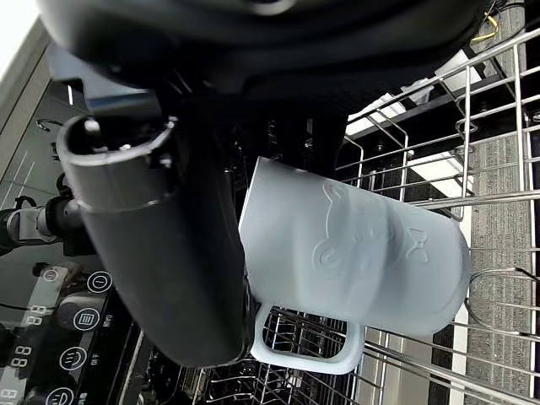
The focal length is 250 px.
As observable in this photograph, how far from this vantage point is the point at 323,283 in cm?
10.7

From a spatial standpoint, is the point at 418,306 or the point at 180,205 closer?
the point at 180,205

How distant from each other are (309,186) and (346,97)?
0.050 meters

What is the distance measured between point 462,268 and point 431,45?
107 mm

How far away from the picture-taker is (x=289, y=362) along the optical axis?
11.0cm

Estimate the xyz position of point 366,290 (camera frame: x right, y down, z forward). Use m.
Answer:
(0.042, 0.034, 0.109)

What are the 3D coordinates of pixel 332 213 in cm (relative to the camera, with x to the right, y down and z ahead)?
(2.8, 0.1, 11.0)

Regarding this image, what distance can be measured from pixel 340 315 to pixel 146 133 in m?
0.103

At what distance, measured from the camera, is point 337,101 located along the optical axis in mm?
68

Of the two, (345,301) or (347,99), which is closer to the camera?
(347,99)

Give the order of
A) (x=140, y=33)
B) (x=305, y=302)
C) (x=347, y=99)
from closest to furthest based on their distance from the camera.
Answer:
(x=140, y=33), (x=347, y=99), (x=305, y=302)

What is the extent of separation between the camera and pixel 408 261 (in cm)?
11.3

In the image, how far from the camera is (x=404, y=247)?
113 mm

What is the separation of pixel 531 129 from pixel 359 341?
0.140 metres

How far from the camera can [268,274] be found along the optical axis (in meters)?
0.105

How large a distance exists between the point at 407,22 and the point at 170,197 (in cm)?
5.4

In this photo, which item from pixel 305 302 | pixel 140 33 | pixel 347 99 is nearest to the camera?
pixel 140 33

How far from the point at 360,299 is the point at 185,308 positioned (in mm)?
77

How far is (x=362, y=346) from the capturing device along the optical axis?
0.374 feet

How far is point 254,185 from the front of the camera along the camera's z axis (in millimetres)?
110

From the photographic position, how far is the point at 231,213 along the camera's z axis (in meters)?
0.070

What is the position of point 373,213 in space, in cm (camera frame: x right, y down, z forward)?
(4.6, 0.1, 11.1)

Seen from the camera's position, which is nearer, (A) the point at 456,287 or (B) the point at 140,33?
(B) the point at 140,33
